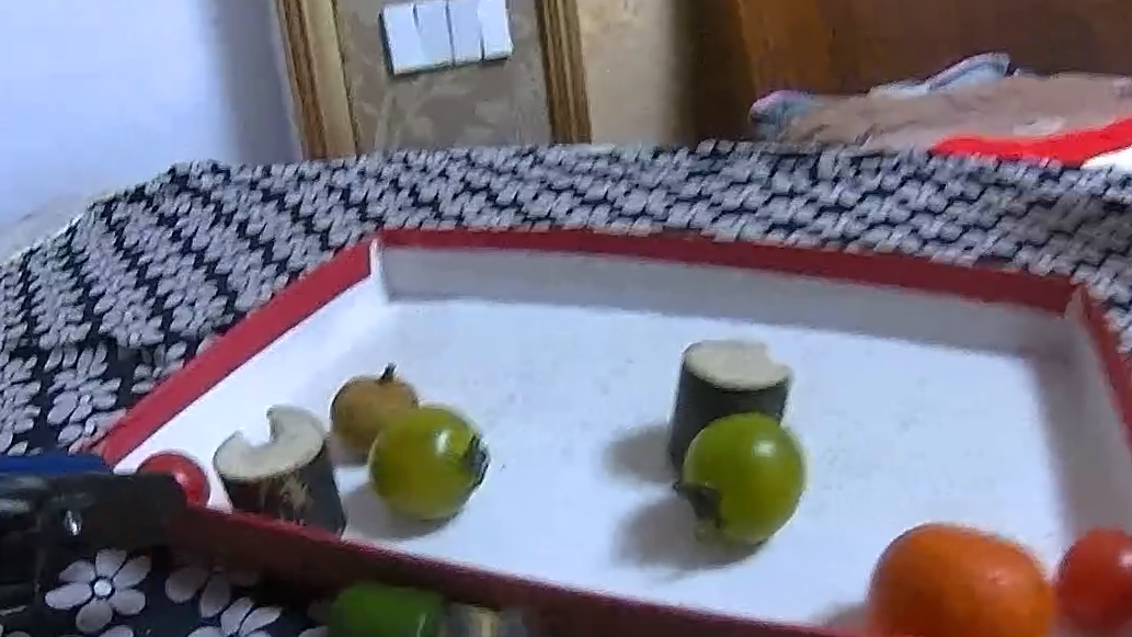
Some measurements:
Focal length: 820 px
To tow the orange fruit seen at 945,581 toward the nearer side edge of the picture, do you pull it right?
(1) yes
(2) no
(1)
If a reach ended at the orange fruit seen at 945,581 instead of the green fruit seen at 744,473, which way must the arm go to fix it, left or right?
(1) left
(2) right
(1)
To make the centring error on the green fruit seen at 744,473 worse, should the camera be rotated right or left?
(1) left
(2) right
(1)
